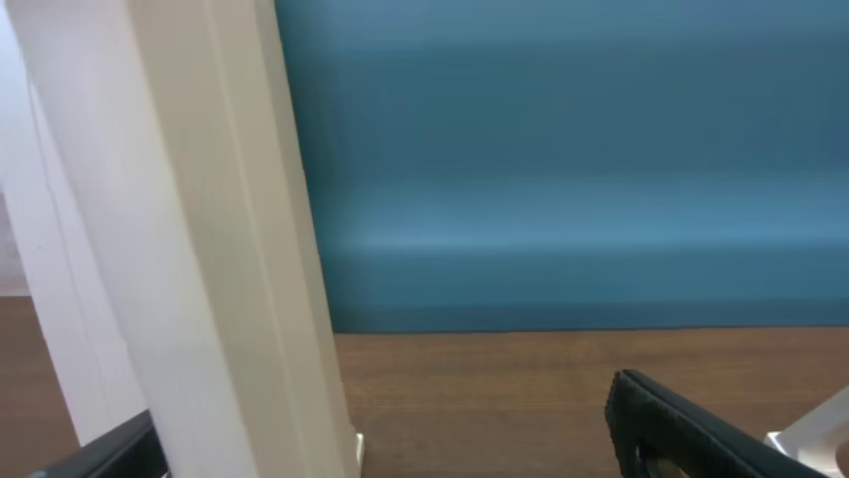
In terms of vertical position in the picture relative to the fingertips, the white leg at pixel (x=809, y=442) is further down.
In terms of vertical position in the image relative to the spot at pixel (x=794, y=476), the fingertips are further up.
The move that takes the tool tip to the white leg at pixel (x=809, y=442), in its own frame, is 0.217 m right, 0.142 m down and 0.092 m forward.
